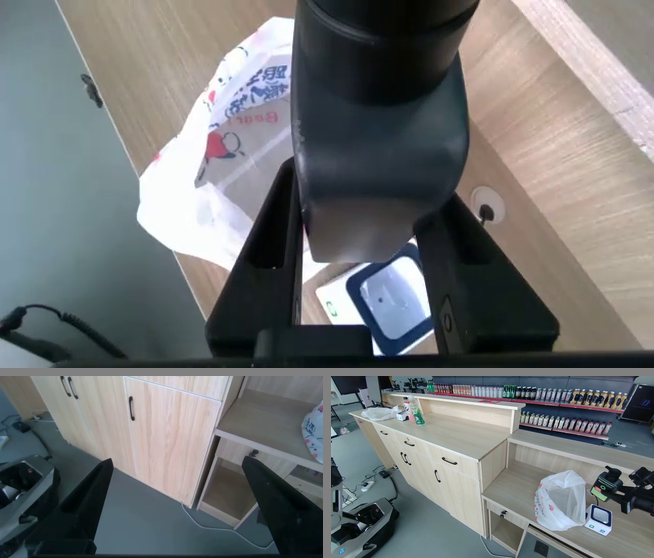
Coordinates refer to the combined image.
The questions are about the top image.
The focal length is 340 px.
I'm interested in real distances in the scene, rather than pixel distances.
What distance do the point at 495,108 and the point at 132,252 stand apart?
921mm

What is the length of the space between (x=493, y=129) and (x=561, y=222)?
0.131m

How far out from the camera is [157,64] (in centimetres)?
40.9

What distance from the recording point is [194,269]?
13.40 inches

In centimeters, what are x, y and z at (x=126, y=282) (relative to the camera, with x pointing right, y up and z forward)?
(-52.5, -25.9, 86.4)

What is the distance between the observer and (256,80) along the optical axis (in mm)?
426

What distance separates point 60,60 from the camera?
1044mm

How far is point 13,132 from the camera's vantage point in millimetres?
939

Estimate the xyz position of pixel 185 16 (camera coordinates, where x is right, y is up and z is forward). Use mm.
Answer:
(-190, 225, 445)

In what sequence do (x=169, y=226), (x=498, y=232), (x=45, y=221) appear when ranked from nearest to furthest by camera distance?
(x=169, y=226) < (x=498, y=232) < (x=45, y=221)

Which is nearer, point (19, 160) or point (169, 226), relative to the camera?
point (169, 226)

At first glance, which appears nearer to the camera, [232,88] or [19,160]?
[232,88]

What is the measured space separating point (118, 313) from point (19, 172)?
1.594 feet

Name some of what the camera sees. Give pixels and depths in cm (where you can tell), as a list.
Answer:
- black bottle [378,133]
- scanner [383,297]
- bag [225,163]: 41.0 cm

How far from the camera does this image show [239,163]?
41.5 cm

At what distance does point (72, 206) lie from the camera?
2.959 feet

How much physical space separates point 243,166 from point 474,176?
1.021ft

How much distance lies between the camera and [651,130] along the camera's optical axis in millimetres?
205
